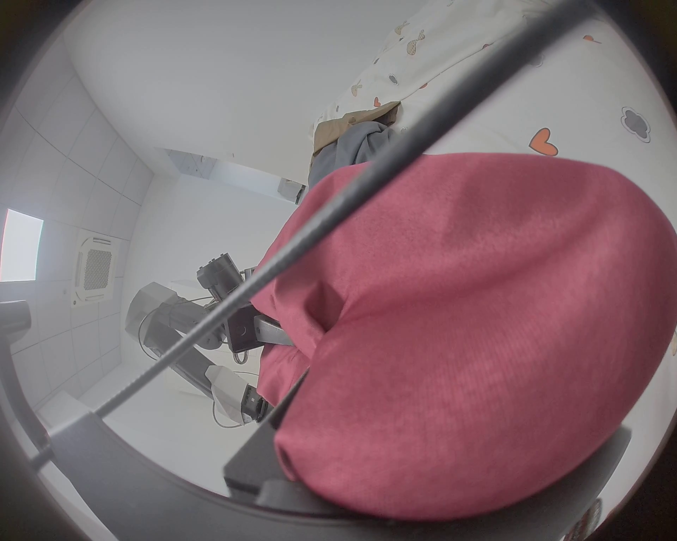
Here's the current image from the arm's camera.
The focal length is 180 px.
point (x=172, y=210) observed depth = 2.18 m
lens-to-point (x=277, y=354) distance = 0.17 m
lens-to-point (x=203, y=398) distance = 2.05 m
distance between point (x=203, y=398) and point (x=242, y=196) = 3.38 m
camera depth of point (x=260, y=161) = 1.66 m
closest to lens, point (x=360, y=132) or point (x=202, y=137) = point (x=360, y=132)
